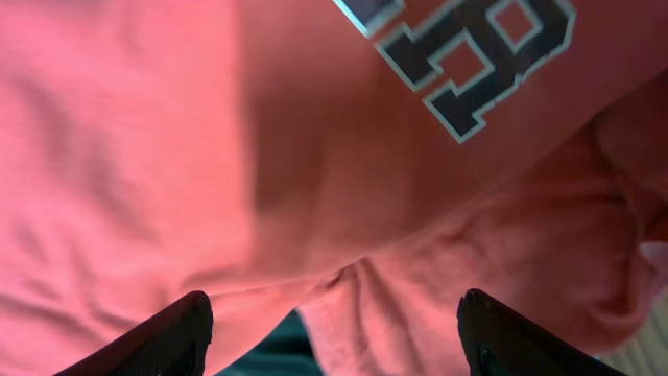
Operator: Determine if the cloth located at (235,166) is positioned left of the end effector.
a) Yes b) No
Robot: a
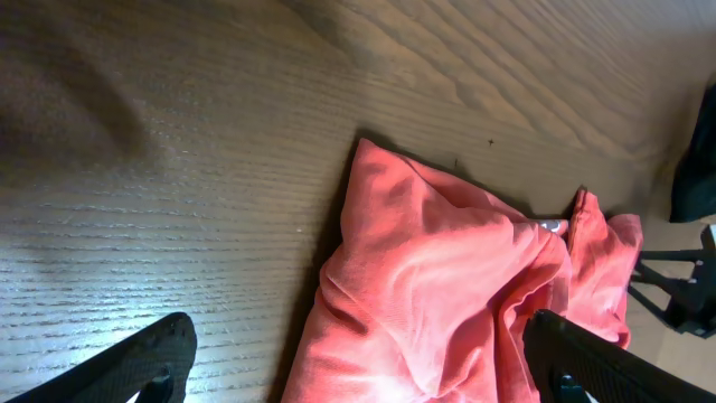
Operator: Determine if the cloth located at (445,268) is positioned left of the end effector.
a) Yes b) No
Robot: b
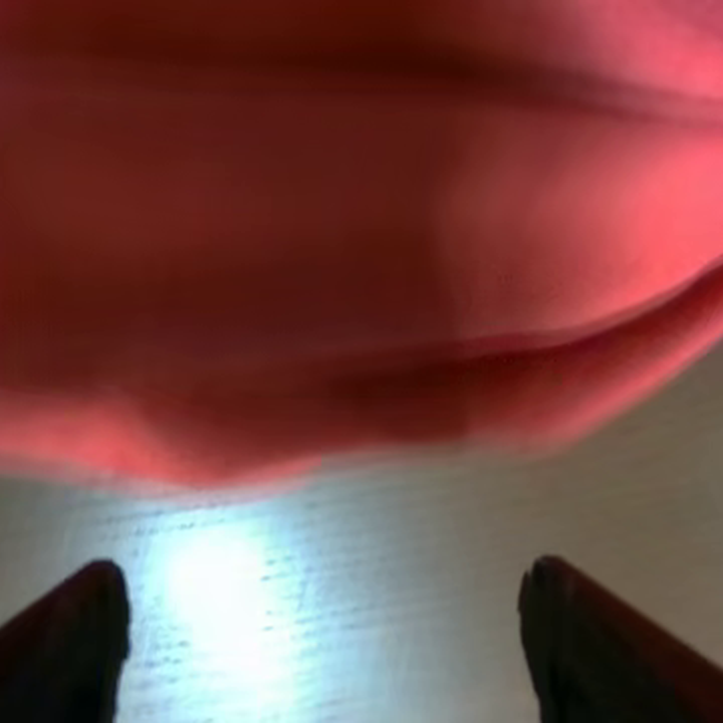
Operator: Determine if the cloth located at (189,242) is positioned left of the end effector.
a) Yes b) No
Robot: a
